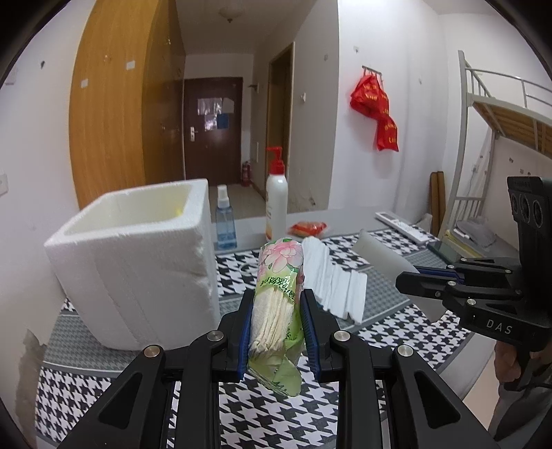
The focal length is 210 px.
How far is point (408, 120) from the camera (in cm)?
139.1
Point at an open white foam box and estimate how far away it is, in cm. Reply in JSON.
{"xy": [138, 269], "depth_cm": 15.1}
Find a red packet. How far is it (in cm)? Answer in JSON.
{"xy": [307, 228], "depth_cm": 47.7}
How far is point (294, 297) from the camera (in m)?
0.101
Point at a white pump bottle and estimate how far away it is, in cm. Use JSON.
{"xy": [276, 204], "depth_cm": 39.4}
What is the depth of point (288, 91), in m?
1.890
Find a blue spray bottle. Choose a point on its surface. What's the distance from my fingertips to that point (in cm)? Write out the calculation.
Where the fingertips would meet: at (277, 295), depth ≈ 13.1 cm
Blue spray bottle: at (226, 225), depth ≈ 41.0 cm
Ahead = object depth − fingertip depth = 41.0 − 13.1 = 27.9 cm
Right of the fingertips ≈ -10.1 cm
Down from the fingertips ≈ -6.5 cm
Distance = √(ahead² + right² + down²) = √(27.9² + (-10.1)² + (-6.5)²) = 30.4 cm
